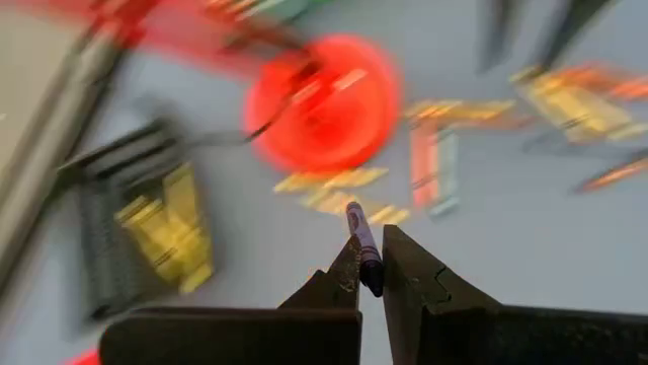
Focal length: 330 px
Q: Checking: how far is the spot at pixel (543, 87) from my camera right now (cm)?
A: 31.3 cm.
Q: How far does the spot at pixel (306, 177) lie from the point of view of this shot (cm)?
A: 31.3 cm.
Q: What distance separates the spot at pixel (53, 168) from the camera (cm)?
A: 34.2 cm.
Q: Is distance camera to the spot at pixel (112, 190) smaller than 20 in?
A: Yes.
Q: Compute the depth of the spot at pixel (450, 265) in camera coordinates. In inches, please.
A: 10.8 in.
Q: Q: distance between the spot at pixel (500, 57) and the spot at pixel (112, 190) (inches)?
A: 16.4 in.
